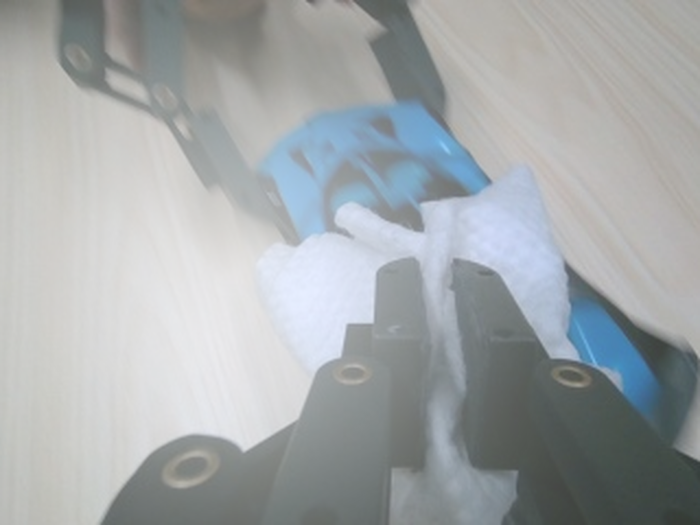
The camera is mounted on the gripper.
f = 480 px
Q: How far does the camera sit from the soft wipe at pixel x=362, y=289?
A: Approx. 0.098 m.
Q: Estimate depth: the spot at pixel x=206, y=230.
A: Approx. 0.174 m.
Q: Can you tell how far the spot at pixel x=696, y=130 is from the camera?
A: Approx. 0.182 m.
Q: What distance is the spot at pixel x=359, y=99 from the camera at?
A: Approx. 0.204 m.
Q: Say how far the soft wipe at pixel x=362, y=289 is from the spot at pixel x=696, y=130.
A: Approx. 0.172 m.
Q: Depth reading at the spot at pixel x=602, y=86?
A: Approx. 0.198 m.
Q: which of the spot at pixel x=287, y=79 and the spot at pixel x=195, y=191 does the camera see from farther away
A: The spot at pixel x=287, y=79.
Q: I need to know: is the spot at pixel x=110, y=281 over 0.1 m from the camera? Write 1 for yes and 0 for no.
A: 1
